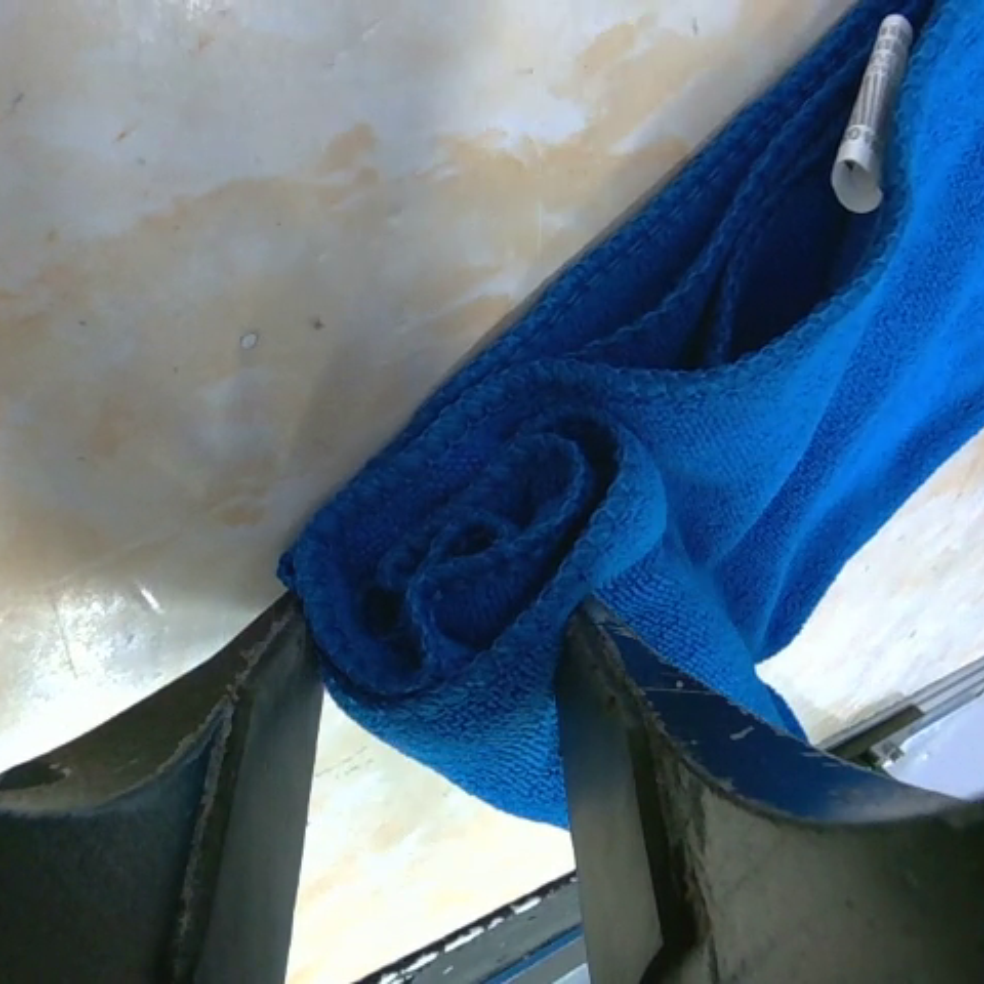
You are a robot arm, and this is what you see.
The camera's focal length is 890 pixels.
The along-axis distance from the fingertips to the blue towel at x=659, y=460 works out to 0.6 inches.
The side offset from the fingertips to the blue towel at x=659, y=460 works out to 1.4 inches right.
